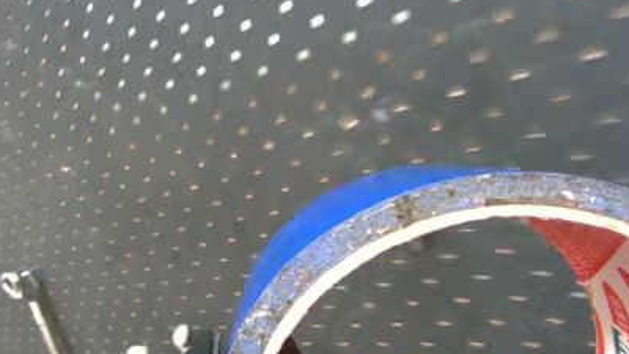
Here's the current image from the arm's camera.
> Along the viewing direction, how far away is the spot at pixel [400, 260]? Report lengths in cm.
Approximately 29.0 centimeters.
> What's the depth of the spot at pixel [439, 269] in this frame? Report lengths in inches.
Approximately 11.1 inches.
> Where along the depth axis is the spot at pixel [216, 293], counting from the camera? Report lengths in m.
Approximately 0.364 meters.
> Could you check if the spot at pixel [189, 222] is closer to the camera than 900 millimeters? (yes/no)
Yes.
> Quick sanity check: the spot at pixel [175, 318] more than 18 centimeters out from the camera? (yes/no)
Yes.
